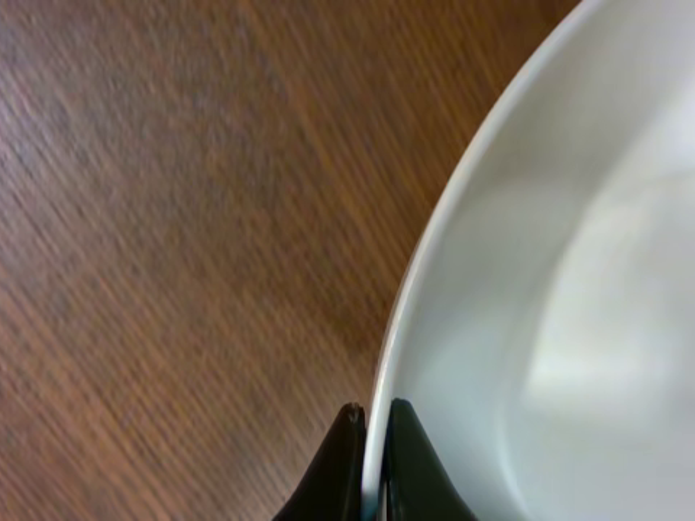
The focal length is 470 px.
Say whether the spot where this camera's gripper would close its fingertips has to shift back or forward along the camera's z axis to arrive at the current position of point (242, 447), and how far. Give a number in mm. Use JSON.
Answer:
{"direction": "forward", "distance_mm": 19}

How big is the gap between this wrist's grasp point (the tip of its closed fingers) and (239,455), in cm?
3.9

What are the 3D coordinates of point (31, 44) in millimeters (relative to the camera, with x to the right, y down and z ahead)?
(-66, -45, 102)

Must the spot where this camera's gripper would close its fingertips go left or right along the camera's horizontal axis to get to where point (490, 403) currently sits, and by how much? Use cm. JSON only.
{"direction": "right", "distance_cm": 3.0}

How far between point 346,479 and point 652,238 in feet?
0.319

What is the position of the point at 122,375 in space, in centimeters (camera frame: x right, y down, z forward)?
(-5.1, 2.6, 11.0)

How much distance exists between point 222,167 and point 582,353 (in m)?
0.099

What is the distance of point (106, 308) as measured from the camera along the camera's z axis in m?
0.109

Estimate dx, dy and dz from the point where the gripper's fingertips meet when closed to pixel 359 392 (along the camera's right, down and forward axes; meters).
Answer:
(-0.003, -0.002, 0.019)

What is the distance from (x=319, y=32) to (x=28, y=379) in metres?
0.101

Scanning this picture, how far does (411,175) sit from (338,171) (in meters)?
0.017

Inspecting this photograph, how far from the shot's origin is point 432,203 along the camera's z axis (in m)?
0.111

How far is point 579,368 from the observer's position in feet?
0.384

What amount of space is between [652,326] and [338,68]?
10.2cm

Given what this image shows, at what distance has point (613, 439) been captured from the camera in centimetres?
12.1

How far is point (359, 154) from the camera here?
0.109m

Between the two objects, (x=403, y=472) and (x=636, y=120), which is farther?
(x=636, y=120)

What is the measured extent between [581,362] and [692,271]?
0.037 m

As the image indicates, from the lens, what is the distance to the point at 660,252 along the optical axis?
0.372ft

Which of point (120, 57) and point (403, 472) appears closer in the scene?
point (403, 472)

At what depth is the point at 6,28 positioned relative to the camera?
0.101 meters

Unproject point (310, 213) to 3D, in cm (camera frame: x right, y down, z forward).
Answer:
(-0.8, -1.1, 10.9)

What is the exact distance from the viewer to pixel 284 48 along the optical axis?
0.105 metres

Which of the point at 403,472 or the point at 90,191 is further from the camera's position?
the point at 90,191

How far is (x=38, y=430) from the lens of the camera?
11.0cm
